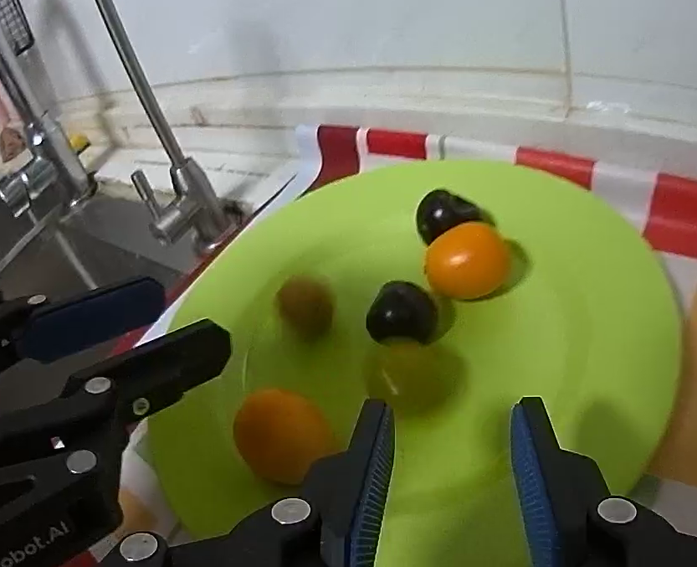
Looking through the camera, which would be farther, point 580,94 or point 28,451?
point 580,94

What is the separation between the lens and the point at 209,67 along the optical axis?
1.272 ft

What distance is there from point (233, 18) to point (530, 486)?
355 millimetres

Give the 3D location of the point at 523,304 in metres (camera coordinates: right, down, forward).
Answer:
(0.072, 0.009, 0.204)

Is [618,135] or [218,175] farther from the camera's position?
[218,175]

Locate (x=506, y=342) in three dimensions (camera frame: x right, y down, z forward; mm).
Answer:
(61, 24, 194)

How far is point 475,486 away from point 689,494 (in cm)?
7.2

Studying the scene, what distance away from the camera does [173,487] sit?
17.7cm

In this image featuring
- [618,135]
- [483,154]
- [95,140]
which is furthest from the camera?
[95,140]

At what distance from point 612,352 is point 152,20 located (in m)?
0.43

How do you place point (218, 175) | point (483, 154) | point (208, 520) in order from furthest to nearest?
point (218, 175), point (483, 154), point (208, 520)

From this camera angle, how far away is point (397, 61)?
0.925 feet

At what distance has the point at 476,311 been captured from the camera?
8.25 inches

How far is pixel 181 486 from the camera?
0.584ft

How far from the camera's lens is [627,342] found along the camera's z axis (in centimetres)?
16.2

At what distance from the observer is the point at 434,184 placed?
26.3cm

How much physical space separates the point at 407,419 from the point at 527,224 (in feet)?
0.35

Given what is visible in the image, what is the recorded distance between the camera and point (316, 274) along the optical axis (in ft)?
0.84

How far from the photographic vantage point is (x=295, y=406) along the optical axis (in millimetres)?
173

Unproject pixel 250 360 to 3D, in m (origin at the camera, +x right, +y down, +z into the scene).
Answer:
(-0.045, 0.034, 0.230)

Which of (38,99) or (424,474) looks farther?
(38,99)

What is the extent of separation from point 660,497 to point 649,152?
0.520 ft

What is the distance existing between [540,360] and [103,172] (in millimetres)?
503
